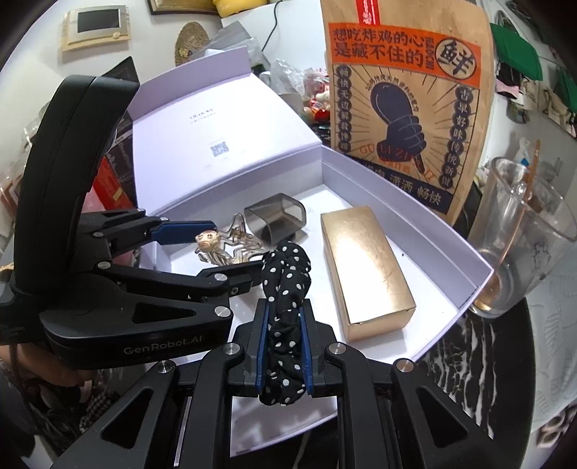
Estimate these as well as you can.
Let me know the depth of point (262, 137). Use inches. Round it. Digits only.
9
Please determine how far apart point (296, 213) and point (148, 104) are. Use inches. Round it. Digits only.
12
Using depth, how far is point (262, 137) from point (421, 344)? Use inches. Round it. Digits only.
10
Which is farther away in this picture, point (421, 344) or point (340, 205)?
point (340, 205)
